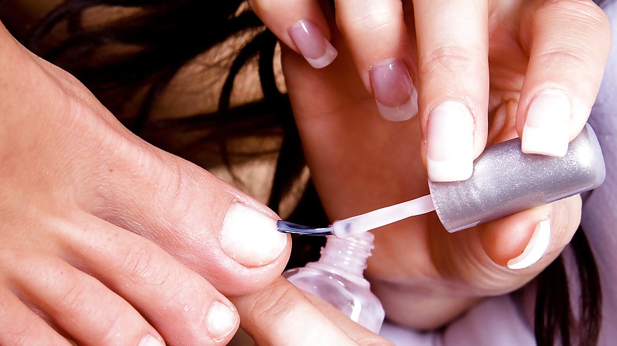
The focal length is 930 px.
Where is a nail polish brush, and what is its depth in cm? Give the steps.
Location: (490, 189)
Edges: (281, 229), (600, 158)
Span in pixels = √((600 - 281)² + (229 - 158)²) = 327 px
Real span ≈ 6.7 cm
Distance from the camera = focal length × real span / span in pixels = 930 × 6.7 / 327 = 19.1 cm
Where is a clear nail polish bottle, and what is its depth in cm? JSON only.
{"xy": [337, 293], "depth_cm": 24.6}
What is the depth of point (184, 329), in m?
0.22
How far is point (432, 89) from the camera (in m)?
0.20
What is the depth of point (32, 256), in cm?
21.1
